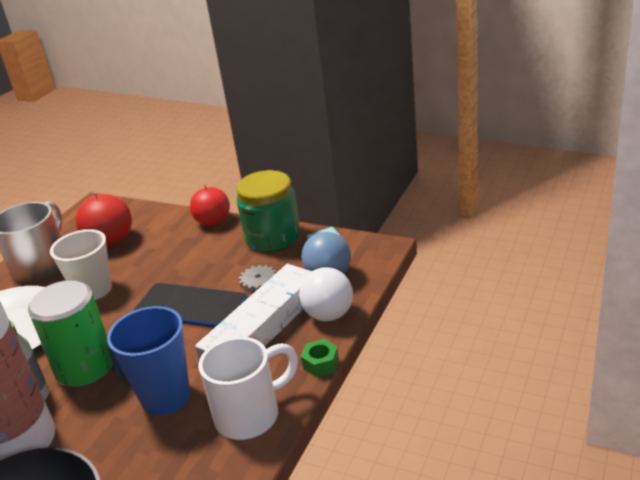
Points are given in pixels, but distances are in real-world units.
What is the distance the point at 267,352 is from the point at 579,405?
4.121 ft

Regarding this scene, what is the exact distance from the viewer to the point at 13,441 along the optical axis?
0.81 m

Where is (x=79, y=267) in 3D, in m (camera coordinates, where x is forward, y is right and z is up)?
(1.025, -0.322, -0.037)

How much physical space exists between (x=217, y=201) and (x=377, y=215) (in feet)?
4.68

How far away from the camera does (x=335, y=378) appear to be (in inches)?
34.90

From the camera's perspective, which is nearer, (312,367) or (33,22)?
(312,367)

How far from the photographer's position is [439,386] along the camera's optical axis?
1949 mm

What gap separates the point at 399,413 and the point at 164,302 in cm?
101.0

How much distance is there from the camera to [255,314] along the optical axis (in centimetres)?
94.0

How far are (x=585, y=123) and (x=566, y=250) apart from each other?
0.67m

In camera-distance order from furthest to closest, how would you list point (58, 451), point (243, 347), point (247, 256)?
point (247, 256) > point (243, 347) > point (58, 451)

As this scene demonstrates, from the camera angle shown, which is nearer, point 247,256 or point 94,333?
point 94,333

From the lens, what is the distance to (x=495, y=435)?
179.5 centimetres

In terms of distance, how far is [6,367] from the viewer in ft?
2.53

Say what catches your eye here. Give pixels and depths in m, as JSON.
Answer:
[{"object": "gear", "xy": [256, 277], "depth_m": 1.059}, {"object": "ball", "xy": [326, 294], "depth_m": 0.928}]

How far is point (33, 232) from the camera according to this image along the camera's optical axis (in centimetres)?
109.0

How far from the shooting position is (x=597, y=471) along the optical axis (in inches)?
66.07

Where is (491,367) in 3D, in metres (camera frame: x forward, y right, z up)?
(1.984, 0.445, -0.331)
